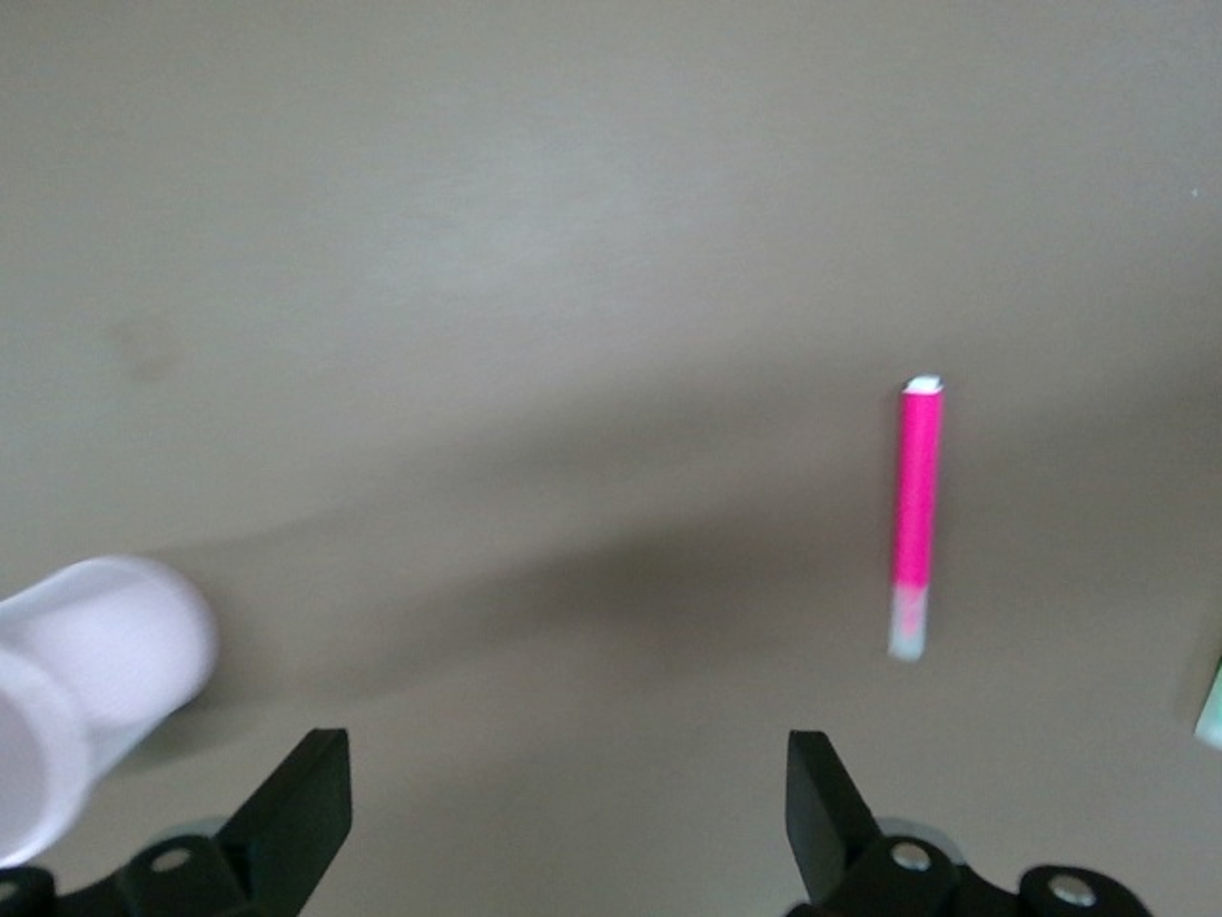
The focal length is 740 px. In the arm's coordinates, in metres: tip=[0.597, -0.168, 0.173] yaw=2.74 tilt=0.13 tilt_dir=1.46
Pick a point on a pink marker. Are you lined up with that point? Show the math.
Pink marker: at (923, 392)
Going straight down, the gripper lands at: (579, 519)
Gap right in the image: about 0.154 m
Gap up in the image: about 0.056 m
Image right, in the arm's axes = (cos(yaw), sin(yaw)) = (cos(2.74), sin(2.74)) = (-0.920, 0.391)
Image up, in the arm's axes = (-sin(yaw), cos(yaw)) = (-0.391, -0.920)
Move = gap right * image right + gap up * image up = 0.154 * (-0.920, 0.391) + 0.056 * (-0.391, -0.920) = (-0.164, 0.009) m
Target = tip + move = (0.597, -0.168) + (-0.164, 0.009) = (0.433, -0.159) m
Distance to move = sqrt((-0.164)^2 + 0.009^2) = 0.164 m
Lined up (within 0.02 m)? 0.164 >= 0.02, so no
